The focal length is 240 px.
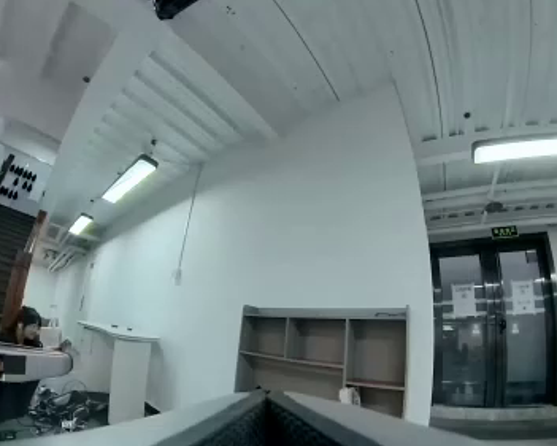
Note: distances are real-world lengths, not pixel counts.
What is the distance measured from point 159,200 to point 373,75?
2.752 metres

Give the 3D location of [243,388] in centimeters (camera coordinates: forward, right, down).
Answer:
(114.1, -19.8, 93.1)

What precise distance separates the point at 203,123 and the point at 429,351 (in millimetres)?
2463

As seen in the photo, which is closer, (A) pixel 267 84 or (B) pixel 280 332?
(B) pixel 280 332

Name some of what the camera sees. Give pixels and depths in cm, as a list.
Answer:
- hutch [322, 349]: 109.0 cm

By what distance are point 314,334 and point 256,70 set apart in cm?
183.1

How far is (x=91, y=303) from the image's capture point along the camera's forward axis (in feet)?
11.356

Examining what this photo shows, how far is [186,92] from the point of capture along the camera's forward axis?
1.934 m

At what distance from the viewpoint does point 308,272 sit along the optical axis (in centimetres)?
134.4

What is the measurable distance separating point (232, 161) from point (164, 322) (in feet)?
5.468

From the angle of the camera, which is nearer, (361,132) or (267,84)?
(361,132)

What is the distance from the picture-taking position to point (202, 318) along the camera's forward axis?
1678 millimetres

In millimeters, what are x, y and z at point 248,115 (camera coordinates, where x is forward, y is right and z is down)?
(1845, -226, -843)

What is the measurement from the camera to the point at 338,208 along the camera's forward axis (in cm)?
141.6

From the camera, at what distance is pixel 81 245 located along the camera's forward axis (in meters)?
4.403

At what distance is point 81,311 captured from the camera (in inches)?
147.03

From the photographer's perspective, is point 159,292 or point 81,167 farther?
point 81,167

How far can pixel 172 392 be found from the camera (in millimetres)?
1535
